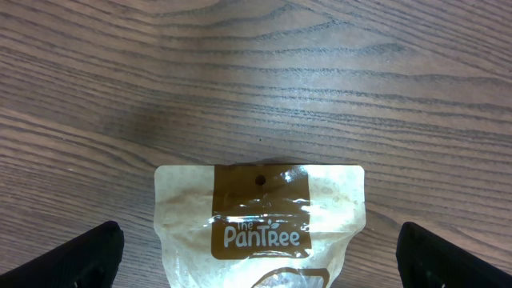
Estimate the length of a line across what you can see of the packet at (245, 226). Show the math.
Physical span ≈ 16.6 cm
Endpoints: (154, 226), (363, 226)
Span in the image = 363 − 154 = 209 px
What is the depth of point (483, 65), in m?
0.19
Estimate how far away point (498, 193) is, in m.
0.21
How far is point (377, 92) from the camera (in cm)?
18.9
